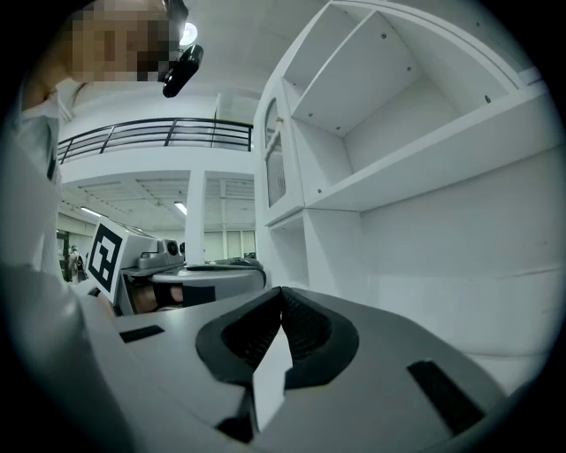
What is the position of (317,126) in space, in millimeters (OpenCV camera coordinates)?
(125, -355, 415)

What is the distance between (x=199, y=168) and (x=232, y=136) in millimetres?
1038

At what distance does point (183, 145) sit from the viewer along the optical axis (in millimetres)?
1850

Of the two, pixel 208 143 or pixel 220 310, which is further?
pixel 208 143

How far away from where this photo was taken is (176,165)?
1.590m

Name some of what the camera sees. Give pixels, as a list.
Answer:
- door [271, 164]

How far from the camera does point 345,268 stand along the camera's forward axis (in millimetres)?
345

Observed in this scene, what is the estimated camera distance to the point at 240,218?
412.2 centimetres

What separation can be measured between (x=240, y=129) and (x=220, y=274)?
3.089 m

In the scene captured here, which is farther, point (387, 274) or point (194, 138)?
point (194, 138)

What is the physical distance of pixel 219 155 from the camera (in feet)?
6.145

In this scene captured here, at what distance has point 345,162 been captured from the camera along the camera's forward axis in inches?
17.31

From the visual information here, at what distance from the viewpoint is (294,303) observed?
3.49 inches

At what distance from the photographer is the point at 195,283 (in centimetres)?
9.0

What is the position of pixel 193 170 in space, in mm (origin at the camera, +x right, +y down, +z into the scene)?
(-1337, -806, 1683)

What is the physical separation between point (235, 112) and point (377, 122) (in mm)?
3866

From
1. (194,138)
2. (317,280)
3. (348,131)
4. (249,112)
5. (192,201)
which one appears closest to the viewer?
(317,280)

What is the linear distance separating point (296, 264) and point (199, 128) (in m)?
2.963
